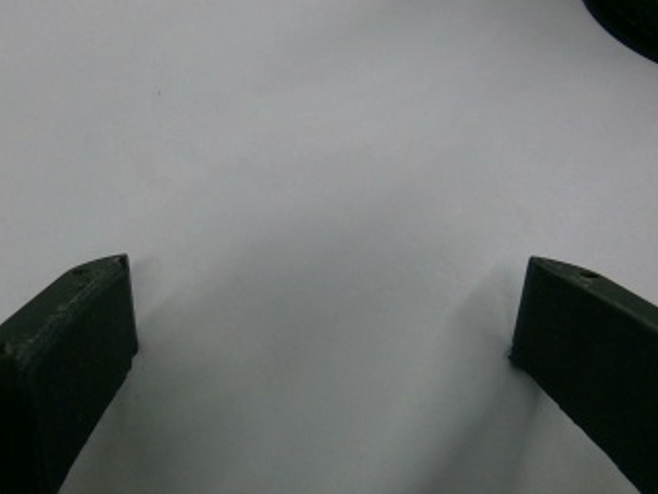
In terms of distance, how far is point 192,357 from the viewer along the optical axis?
10.0 cm

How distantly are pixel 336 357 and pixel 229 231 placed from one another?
0.138ft

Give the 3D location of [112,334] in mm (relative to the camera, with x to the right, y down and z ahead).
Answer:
(-39, 16, 77)

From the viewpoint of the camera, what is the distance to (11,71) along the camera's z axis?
0.437 ft

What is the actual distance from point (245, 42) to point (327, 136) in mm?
48

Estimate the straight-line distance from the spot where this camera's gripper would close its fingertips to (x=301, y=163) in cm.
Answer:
3.4

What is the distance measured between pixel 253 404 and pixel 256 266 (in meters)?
0.033

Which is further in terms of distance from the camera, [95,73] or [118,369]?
[95,73]

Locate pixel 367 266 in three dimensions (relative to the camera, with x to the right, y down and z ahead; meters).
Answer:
(0.009, 0.005, 0.114)

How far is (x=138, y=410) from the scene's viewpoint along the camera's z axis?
0.094 metres

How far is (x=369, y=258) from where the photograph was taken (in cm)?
11.6

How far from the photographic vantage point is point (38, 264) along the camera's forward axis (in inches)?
4.17

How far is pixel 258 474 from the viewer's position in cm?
9.1

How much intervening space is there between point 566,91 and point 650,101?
0.025 meters

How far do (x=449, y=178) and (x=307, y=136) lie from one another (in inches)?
1.65

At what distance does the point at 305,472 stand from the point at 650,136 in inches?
5.39

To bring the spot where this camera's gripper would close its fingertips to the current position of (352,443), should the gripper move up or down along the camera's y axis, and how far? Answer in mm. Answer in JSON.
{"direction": "down", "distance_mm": 34}

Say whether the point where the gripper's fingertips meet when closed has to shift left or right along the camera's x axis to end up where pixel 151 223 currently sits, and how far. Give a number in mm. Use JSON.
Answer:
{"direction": "left", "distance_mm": 45}

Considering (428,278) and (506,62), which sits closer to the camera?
(428,278)

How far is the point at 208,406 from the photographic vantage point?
0.096 metres

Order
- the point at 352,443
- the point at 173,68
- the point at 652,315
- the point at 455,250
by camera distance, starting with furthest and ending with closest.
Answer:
the point at 173,68 → the point at 455,250 → the point at 352,443 → the point at 652,315

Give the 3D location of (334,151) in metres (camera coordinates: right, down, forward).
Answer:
(0.001, -0.028, 0.129)

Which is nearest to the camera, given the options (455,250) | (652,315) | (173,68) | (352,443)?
(652,315)

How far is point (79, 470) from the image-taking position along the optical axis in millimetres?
88

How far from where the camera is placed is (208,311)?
0.345ft

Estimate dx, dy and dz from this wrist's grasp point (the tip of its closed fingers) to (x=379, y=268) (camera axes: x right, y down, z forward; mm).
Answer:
(14, -2, 1)

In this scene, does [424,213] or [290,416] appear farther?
[424,213]
